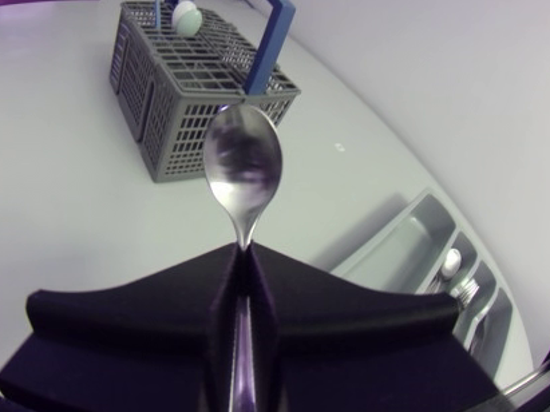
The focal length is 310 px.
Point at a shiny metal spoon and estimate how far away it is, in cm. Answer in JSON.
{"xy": [242, 157], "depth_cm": 10.1}
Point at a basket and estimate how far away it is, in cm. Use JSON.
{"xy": [181, 76], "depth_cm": 25.6}
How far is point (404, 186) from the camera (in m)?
0.530
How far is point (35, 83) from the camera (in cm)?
33.7
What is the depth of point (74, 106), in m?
0.340
